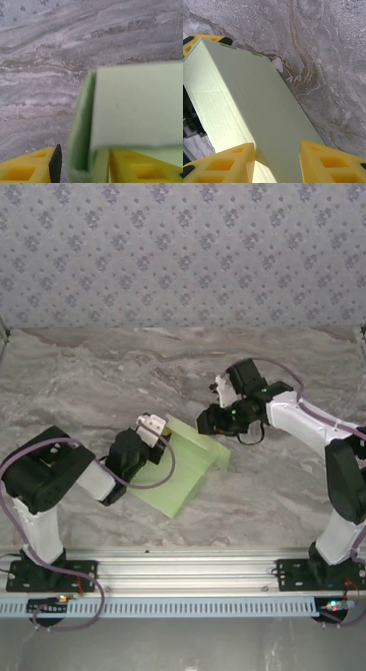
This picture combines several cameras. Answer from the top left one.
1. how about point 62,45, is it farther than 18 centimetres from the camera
yes
